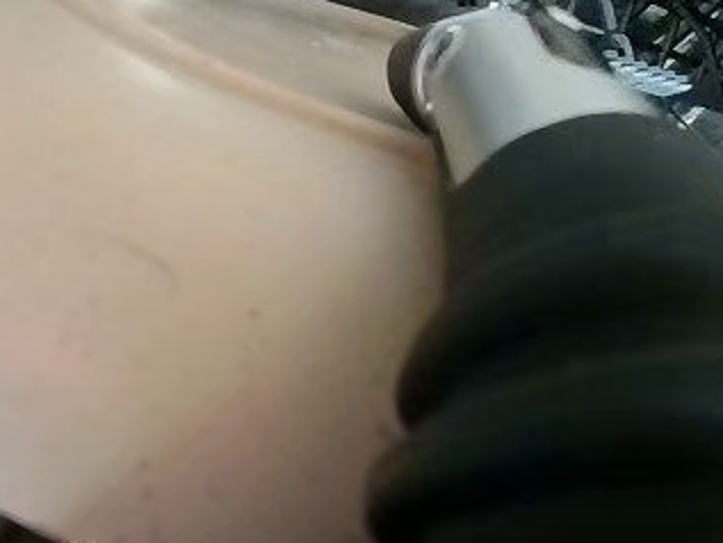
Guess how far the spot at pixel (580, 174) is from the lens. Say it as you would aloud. Seven centimetres
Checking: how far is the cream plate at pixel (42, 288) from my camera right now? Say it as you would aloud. Eight centimetres
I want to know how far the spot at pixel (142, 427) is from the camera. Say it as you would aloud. Eight centimetres
